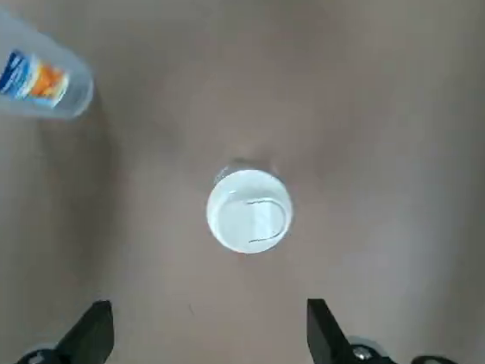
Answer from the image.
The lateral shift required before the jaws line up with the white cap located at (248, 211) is 19 millimeters right.
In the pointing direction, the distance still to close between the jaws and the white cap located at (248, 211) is 51 millimeters.
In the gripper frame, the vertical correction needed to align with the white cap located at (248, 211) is 33 millimeters up.
